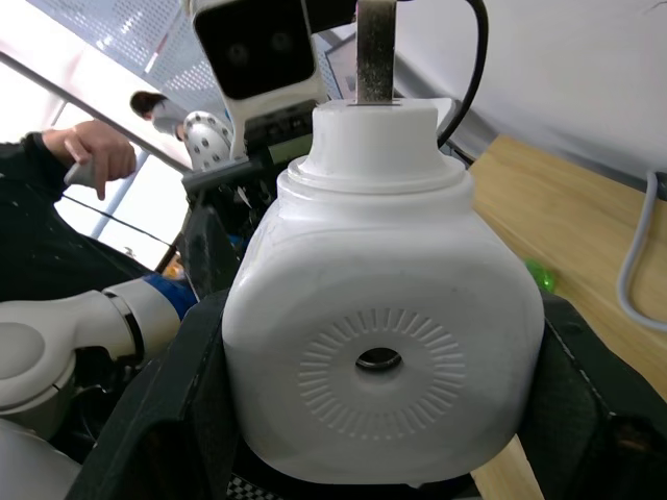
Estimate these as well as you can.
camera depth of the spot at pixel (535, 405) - 0.077 metres
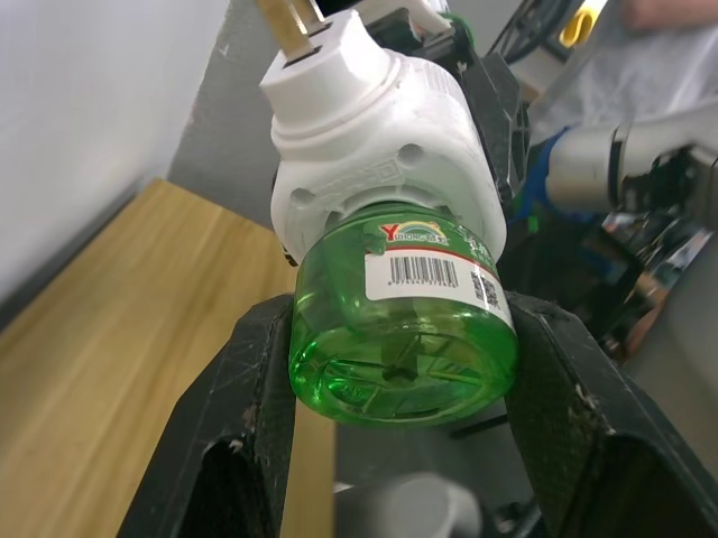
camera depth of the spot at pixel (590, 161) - 0.305 metres
